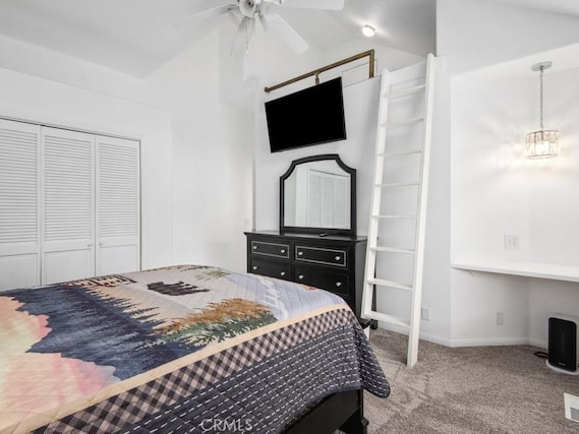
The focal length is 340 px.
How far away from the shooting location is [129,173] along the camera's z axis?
3578 millimetres

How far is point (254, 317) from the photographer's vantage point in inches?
48.5

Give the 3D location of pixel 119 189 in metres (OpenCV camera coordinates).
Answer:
(-1.80, -0.29, 3.49)

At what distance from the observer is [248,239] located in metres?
3.68

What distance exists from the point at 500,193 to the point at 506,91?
842mm

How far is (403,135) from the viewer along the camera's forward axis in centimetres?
302

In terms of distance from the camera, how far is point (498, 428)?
5.58 ft

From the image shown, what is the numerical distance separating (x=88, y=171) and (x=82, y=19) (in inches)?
52.1

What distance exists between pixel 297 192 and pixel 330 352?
2.49m

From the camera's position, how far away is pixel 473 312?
2785 millimetres

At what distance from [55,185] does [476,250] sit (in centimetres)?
377

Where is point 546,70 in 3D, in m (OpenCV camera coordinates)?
(1.96, -1.12, 2.62)

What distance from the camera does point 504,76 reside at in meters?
2.74

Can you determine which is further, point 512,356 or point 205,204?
point 205,204

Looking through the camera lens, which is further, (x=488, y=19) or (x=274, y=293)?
(x=488, y=19)

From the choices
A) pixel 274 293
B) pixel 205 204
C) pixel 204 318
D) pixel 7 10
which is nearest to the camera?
pixel 204 318

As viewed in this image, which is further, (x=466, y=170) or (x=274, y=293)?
(x=466, y=170)

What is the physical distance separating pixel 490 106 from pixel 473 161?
1.61 feet

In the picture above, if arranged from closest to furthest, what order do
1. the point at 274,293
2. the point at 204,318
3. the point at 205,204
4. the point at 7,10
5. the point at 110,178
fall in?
the point at 204,318, the point at 274,293, the point at 7,10, the point at 110,178, the point at 205,204

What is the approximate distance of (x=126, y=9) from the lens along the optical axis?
8.59 feet

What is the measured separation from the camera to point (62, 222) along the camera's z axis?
10.1 ft

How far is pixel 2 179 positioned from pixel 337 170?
117 inches

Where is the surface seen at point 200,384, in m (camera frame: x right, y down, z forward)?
(-0.25, 0.47, 0.93)
